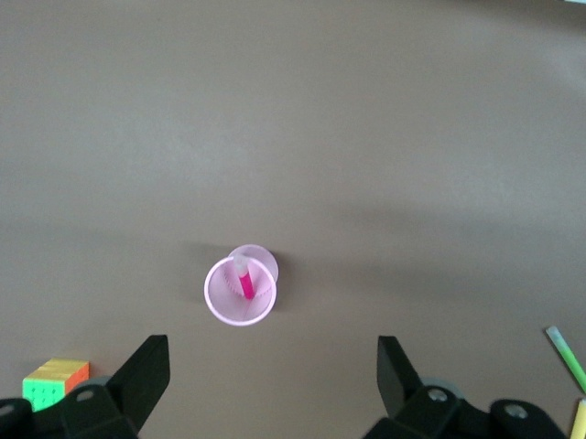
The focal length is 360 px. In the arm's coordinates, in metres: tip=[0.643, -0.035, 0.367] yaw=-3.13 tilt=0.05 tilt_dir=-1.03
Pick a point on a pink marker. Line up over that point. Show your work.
Pink marker: pixel (241, 261)
Where the gripper would land: (296, 254)
Error right in the picture ≈ -0.063 m
Error up in the picture ≈ 0.008 m
Picture right, in the arm's axes = (cos(yaw), sin(yaw)) = (cos(-3.13), sin(-3.13)) = (-1.000, -0.012)
Picture up, in the arm's axes = (-sin(yaw), cos(yaw)) = (0.012, -1.000)
Move = error right × picture right + error up × picture up = -0.063 × (-1.000, -0.012) + 0.008 × (0.012, -1.000) = (0.063, -0.007) m
New position = tip + move = (0.643, -0.035) + (0.063, -0.007) = (0.706, -0.042) m
Distance to move = √(0.063² + (-0.007)²) = 0.063 m
Lined up to begin with (within 0.02 m)? 0.063 ≥ 0.02, so no
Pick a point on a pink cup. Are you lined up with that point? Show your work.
Pink cup: pixel (226, 302)
Where the gripper would land: (296, 254)
Error right in the picture ≈ -0.096 m
Error up in the picture ≈ -0.058 m
Picture right, in the arm's axes = (cos(yaw), sin(yaw)) = (cos(-3.13), sin(-3.13)) = (-1.000, -0.012)
Picture up, in the arm's axes = (-sin(yaw), cos(yaw)) = (0.012, -1.000)
Move = error right × picture right + error up × picture up = -0.096 × (-1.000, -0.012) + (-0.058) × (0.012, -1.000) = (0.095, 0.059) m
New position = tip + move = (0.643, -0.035) + (0.095, 0.059) = (0.738, 0.024) m
Distance to move = √(0.095² + 0.059²) = 0.112 m
Lined up (within 0.02 m)? 0.112 ≥ 0.02, so no
